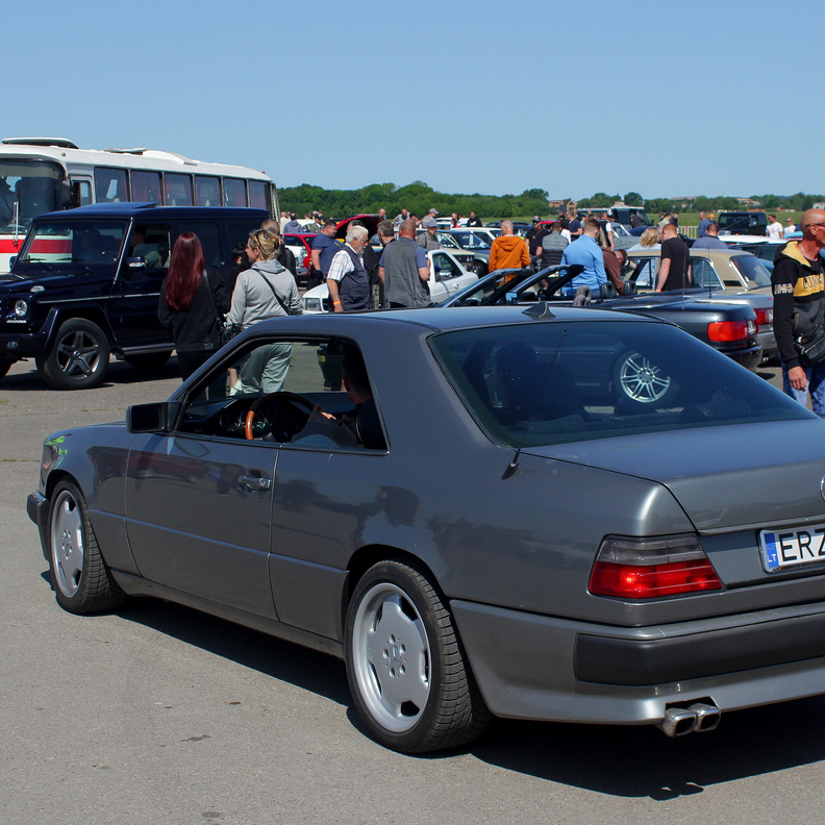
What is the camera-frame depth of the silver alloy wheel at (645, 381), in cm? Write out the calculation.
Opposite edges: (623, 361), (665, 394)
Real size across the view ~ 18.9 cm
Apparent size = sqrt((665 - 623)**2 + (394 - 361)**2) = 53 px
Focal length ~ 1230 px
Depth = focal length * real size / apparent size = 1230 * 18.9 / 53 = 438.6 cm
